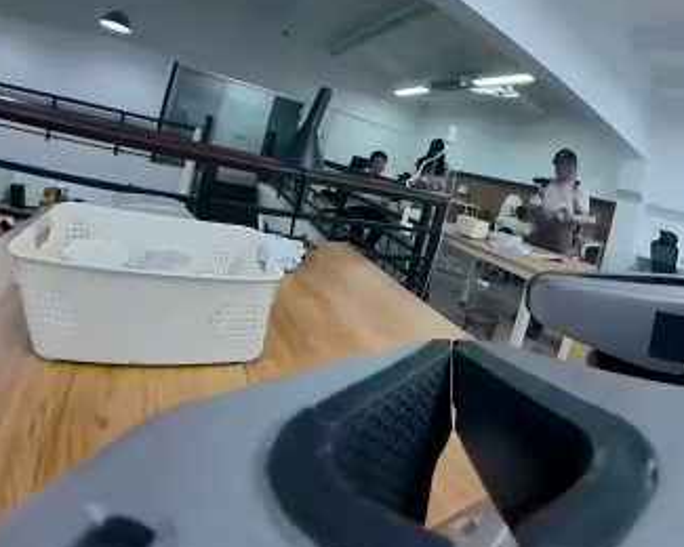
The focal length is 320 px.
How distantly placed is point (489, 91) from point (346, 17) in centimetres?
271.3

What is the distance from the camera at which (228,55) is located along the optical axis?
4993 mm

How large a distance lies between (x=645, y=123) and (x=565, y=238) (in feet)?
9.025

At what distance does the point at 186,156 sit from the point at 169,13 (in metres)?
5.355

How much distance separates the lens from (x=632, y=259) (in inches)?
124.59

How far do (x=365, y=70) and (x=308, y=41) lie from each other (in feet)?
4.325

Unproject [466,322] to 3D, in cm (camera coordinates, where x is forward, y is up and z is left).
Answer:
(212.5, -37.2, -83.2)

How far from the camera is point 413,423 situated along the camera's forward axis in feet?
0.312

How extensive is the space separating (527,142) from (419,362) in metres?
5.791

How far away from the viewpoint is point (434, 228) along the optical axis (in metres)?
1.879

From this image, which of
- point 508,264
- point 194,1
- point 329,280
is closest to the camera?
point 329,280

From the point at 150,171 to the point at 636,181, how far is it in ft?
24.974

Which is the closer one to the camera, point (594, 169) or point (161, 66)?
point (594, 169)

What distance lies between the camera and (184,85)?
5.395 meters

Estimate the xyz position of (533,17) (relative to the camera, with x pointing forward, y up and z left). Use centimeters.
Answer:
(144.3, 176.2, -124.5)

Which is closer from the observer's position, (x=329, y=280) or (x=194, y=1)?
(x=329, y=280)

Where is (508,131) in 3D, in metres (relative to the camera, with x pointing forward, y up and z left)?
(4.766, 2.521, -2.934)

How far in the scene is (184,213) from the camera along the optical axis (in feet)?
2.826

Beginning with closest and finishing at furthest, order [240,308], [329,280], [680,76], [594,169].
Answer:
1. [240,308]
2. [329,280]
3. [680,76]
4. [594,169]

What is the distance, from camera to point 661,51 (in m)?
1.724

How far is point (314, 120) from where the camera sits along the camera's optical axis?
0.883 metres

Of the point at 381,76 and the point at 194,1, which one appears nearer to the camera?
the point at 194,1

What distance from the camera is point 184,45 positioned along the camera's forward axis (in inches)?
184.20
